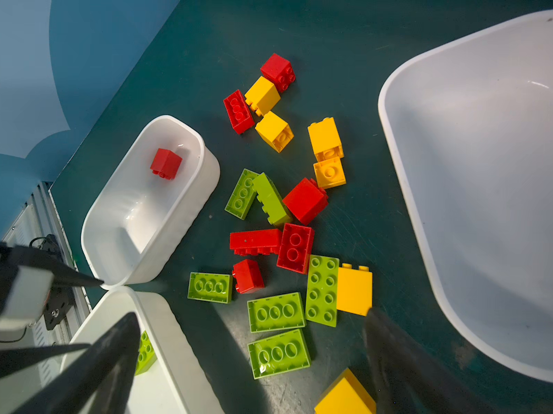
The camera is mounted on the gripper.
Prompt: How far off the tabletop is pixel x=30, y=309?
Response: 20.3 cm

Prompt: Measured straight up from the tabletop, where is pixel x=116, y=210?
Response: 3.0 cm

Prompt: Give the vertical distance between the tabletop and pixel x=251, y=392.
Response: 0.0 cm

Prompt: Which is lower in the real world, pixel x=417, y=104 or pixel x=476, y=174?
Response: Pixel x=476, y=174

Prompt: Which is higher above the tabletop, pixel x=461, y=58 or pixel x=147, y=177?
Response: Pixel x=461, y=58

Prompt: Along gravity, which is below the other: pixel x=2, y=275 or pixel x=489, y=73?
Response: Pixel x=489, y=73

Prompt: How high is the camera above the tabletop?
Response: 28.5 cm

